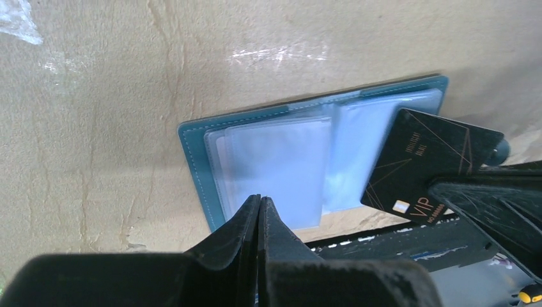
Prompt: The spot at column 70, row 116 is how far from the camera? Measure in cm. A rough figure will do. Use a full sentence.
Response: The estimated depth of the spot at column 70, row 116 from the camera is 12 cm.

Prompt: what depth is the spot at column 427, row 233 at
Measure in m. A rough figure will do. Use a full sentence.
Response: The spot at column 427, row 233 sits 0.30 m from the camera.

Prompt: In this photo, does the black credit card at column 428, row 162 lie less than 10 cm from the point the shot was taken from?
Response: no

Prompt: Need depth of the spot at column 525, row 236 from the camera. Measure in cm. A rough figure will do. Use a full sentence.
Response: The camera sees the spot at column 525, row 236 at a depth of 16 cm.

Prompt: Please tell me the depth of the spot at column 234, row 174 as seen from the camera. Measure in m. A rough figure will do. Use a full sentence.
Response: The spot at column 234, row 174 has a depth from the camera of 0.16 m.

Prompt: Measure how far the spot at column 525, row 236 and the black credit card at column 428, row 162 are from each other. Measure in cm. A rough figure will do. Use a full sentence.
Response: The direct distance between the spot at column 525, row 236 and the black credit card at column 428, row 162 works out to 7 cm.

